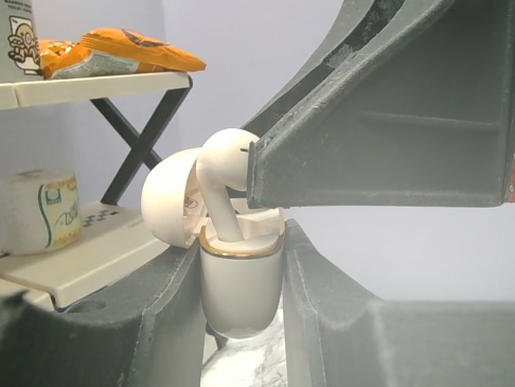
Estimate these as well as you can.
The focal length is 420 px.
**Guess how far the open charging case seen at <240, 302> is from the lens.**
Looks like 10.6 cm.

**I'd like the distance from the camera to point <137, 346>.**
6.5 cm, roughly.

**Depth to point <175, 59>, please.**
I'd say 52.3 cm.

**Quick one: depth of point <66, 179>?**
I'd say 54.2 cm.

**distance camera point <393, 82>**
Somewhere near 11.1 cm.

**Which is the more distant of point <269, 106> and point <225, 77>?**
Point <225, 77> is farther.

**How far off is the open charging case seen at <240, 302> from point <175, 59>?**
I get 47.2 cm.

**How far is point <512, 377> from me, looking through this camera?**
Approximately 3.0 cm.

